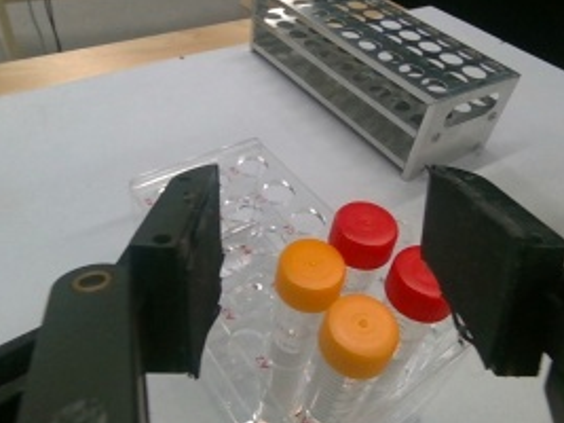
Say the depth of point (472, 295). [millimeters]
86 millimeters

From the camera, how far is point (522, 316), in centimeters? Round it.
8 centimeters

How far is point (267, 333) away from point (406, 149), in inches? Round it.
9 inches

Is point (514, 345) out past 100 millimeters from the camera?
nope

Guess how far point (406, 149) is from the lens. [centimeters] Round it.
36 centimeters

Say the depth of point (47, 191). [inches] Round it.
12 inches

